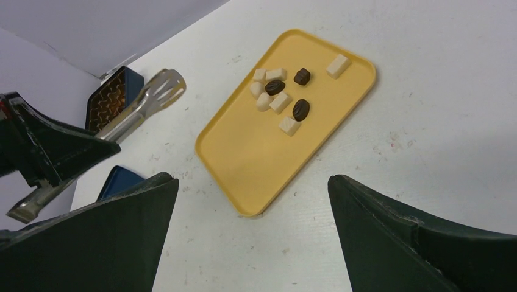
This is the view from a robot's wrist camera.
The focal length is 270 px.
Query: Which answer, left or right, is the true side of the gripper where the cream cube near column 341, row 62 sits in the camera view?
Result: right
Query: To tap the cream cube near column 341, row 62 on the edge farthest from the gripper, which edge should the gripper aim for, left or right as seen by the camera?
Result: right
